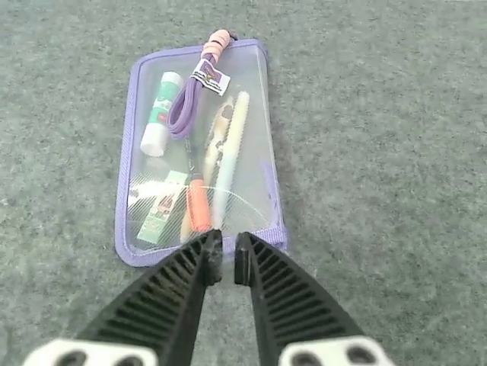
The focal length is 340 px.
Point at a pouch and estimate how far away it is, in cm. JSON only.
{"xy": [258, 146], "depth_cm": 29.9}
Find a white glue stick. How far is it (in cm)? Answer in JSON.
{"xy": [157, 114], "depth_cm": 30.3}
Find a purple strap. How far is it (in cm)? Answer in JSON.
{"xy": [189, 103], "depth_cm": 29.3}
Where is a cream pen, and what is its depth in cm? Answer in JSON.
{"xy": [230, 152], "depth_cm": 29.6}
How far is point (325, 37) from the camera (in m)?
0.370
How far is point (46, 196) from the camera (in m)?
0.280
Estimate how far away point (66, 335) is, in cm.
22.4
